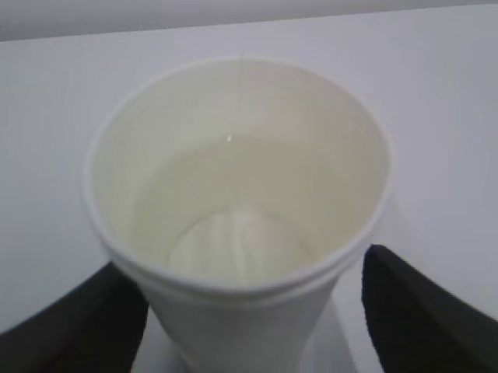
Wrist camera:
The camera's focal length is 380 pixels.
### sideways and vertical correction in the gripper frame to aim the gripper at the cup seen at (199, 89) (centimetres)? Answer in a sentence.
In gripper coordinates, pointing the fingers straight at the cup seen at (199, 89) calls for a shift of 1.7 centimetres to the left and 6.0 centimetres up.

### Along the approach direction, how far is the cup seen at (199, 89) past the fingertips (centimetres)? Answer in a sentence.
Moving straight along its axis, the tool tip reaches the level of the cup seen at (199, 89) after 0.9 centimetres.

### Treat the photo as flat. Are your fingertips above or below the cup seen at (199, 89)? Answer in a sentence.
In the photo, the fingertips are below the cup seen at (199, 89).

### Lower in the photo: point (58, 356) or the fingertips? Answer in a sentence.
Point (58, 356) is lower in the photo.

